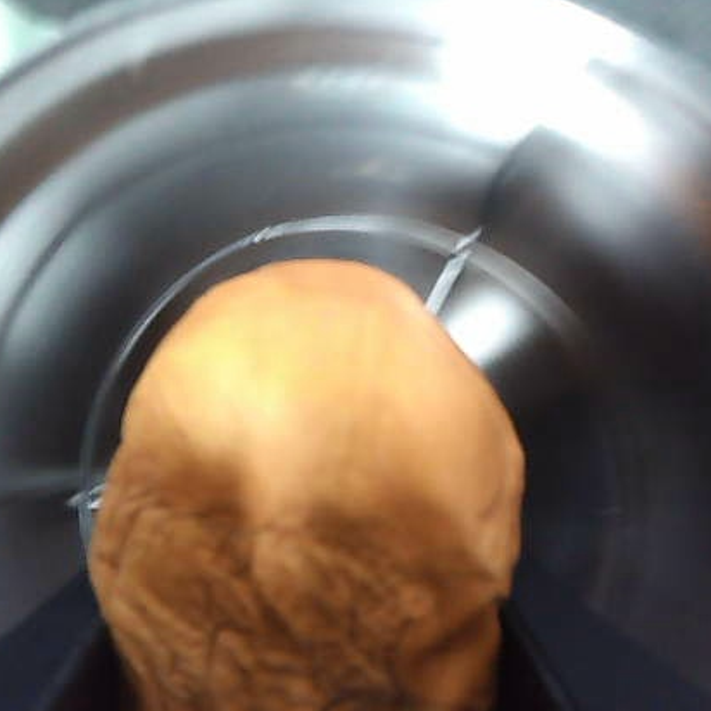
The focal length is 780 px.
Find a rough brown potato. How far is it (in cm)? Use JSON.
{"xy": [306, 546], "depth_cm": 7.2}
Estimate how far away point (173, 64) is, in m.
0.119
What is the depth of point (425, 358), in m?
0.082
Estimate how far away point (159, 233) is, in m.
0.136
